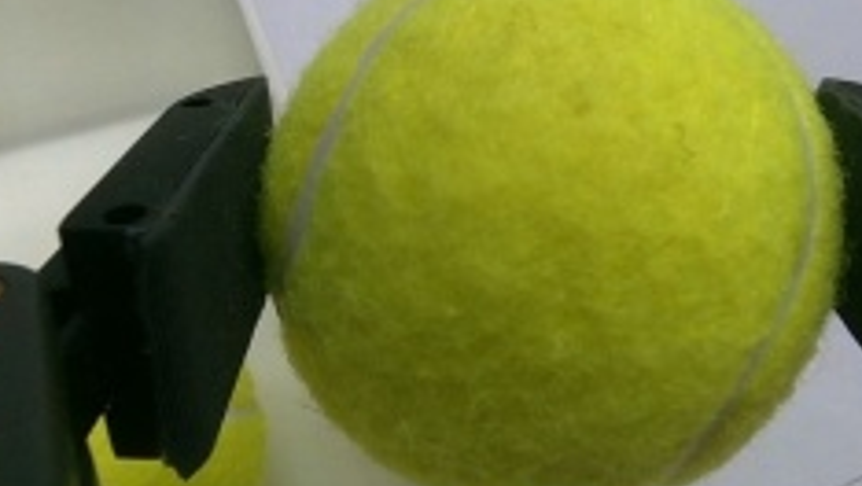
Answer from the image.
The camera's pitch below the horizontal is 56°.
